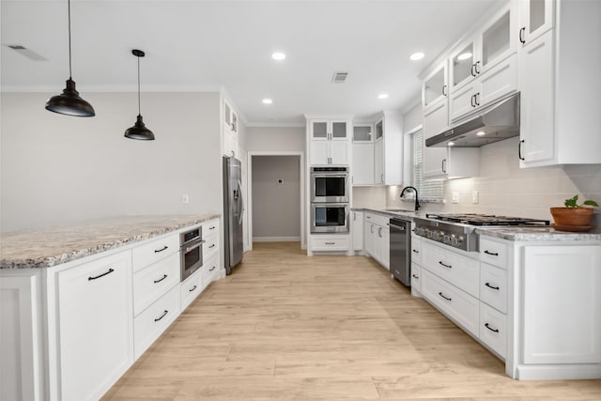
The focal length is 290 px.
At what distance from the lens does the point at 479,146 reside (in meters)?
3.02

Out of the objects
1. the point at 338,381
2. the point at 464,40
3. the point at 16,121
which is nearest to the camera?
the point at 338,381

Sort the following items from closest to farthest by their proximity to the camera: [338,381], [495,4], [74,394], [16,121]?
[74,394] < [338,381] < [495,4] < [16,121]

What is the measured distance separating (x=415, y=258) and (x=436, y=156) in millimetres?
1229

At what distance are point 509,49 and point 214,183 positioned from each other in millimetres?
3450

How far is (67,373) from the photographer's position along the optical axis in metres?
1.22

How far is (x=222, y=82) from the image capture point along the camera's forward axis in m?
3.82

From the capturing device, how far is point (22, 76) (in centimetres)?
358

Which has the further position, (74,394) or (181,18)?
(181,18)

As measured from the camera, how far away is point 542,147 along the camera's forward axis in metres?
1.86

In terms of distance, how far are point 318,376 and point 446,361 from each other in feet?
2.93

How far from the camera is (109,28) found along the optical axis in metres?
2.57

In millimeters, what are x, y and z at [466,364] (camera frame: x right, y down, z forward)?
(1101, 1092, 1905)

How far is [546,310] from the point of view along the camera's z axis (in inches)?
67.3

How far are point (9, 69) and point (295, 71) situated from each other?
132 inches

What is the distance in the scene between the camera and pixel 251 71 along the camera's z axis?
347cm

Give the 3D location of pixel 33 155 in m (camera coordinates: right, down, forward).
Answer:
(-3.64, -0.61, 3.91)

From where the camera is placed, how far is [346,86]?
3990mm

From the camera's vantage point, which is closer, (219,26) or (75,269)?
(75,269)

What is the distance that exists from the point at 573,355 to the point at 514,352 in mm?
349

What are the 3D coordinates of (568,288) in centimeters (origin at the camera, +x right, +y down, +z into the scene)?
(159, 52, 170)

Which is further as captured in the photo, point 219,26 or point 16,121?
point 16,121

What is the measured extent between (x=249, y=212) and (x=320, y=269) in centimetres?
215
